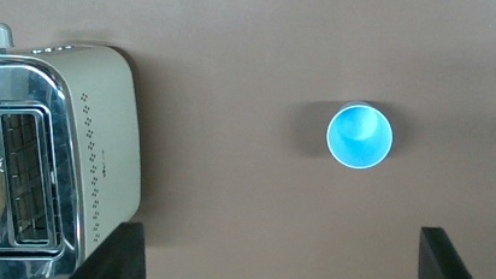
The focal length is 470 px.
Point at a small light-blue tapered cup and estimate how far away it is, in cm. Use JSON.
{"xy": [360, 136], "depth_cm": 61.9}
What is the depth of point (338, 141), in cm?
60.4
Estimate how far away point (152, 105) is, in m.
0.64
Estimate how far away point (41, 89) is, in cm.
45.8
